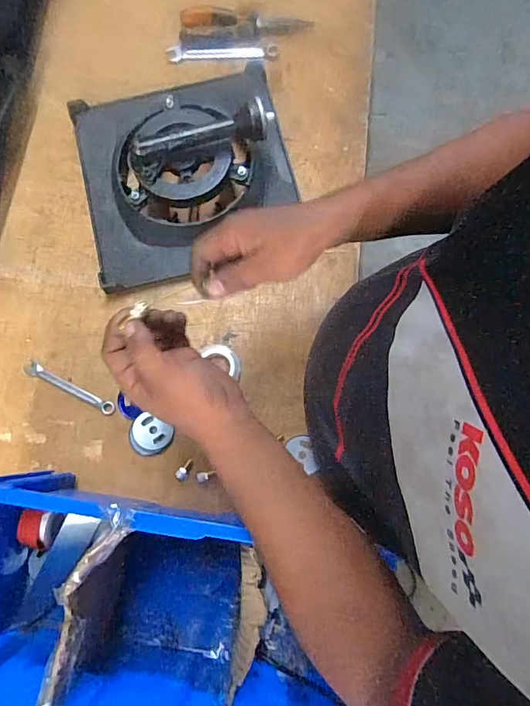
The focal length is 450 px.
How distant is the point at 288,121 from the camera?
0.677 m

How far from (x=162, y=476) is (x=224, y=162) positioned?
420 millimetres

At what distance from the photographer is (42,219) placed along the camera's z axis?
0.645 meters

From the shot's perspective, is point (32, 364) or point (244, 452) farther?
point (32, 364)

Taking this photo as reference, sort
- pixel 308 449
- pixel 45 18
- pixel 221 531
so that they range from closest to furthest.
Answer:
pixel 221 531
pixel 308 449
pixel 45 18

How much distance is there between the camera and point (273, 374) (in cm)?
61.1

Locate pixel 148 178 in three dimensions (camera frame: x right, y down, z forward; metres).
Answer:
(-0.152, -0.227, 0.580)

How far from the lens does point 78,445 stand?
58.8 centimetres

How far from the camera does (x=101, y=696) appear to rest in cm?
42.6

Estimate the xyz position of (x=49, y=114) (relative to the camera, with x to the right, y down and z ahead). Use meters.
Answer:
(-0.330, -0.365, 0.682)

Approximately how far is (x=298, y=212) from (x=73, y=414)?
411mm

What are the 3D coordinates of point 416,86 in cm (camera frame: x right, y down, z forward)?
(55.4, -97.7, 163.3)

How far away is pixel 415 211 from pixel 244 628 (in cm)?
43.7

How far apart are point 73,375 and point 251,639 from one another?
0.389m

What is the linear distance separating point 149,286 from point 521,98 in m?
1.714

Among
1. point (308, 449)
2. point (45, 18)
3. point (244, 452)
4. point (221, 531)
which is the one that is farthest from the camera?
point (45, 18)

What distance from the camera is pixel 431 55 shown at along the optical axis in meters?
1.661

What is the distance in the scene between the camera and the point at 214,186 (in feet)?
1.928

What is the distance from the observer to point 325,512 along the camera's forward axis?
0.363m

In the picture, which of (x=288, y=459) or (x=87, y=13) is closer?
(x=288, y=459)

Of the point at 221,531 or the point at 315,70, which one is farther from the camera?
the point at 315,70

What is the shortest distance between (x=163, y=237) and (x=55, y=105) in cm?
28.6

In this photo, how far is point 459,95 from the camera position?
1.623m
